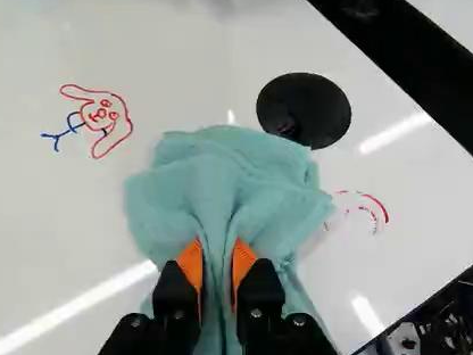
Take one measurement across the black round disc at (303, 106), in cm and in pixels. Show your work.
Physical size ≈ 8.9 cm
Endpoints: (261, 91), (349, 124)
Size in pixels = √((349 - 261)² + (124 - 91)²) = 94 px
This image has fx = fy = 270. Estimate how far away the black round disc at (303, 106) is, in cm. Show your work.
Depth = focal length × physical size / size in pixels = 270 × 8.9 / 94 = 25.6 cm
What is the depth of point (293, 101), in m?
0.262
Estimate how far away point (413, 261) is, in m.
0.208
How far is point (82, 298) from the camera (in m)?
0.207
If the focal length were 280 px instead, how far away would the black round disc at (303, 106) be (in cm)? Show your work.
Depth = focal length × physical size / size in pixels = 280 × 8.9 / 94 = 26.5 cm
